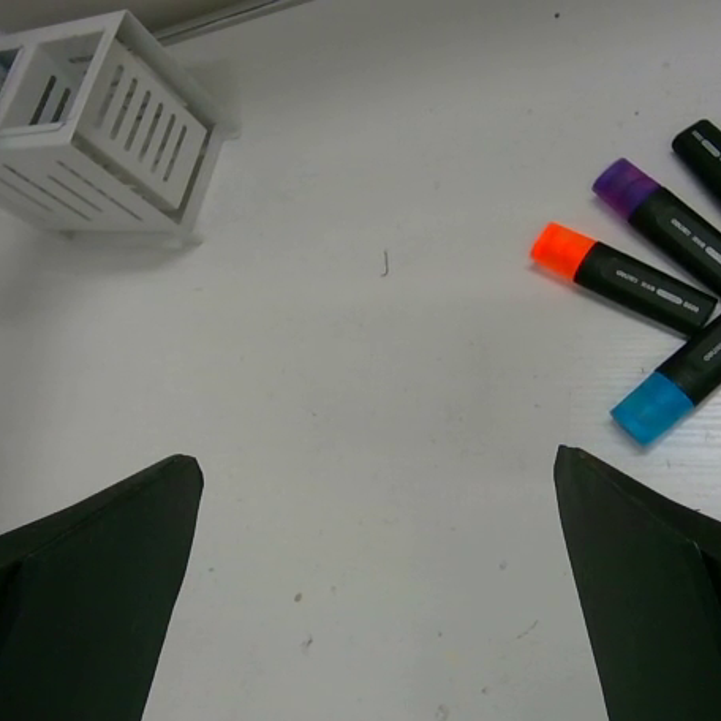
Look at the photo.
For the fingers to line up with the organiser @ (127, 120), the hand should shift 18.5 centimeters left.
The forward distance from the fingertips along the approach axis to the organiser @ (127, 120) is 34.4 centimeters.
